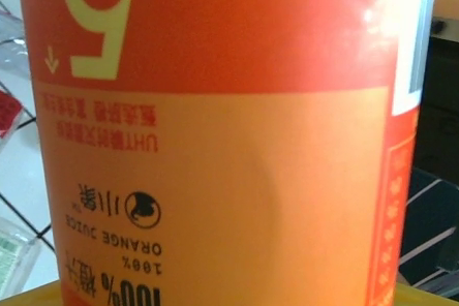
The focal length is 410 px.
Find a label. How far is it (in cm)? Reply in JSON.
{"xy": [218, 105], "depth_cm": 4.4}
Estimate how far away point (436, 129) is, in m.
0.152
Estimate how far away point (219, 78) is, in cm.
4.3
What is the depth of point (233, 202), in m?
0.047
